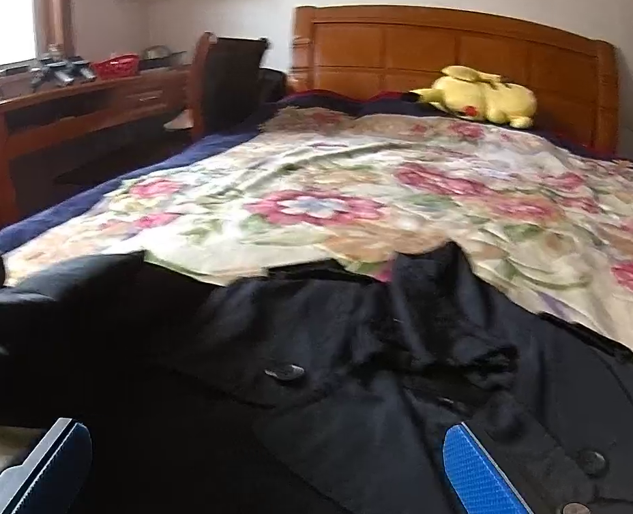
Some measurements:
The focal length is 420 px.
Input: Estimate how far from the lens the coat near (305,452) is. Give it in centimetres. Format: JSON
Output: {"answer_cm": 23}
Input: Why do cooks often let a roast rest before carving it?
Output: Resting helps the meat hold on to its juices, so less runs out when it is sliced.
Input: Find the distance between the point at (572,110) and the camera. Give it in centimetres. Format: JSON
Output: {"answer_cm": 141}
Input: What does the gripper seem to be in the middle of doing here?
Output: It seems to be handling a dark garment laid out on the bed, perhaps to fold or arrange it.
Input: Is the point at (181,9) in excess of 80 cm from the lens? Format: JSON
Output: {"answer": true}
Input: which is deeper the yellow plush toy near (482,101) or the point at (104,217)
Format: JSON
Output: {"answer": "yellow plush toy near (482,101)"}
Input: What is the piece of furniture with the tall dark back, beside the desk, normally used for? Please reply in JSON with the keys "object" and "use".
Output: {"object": "chair", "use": "sitting on"}
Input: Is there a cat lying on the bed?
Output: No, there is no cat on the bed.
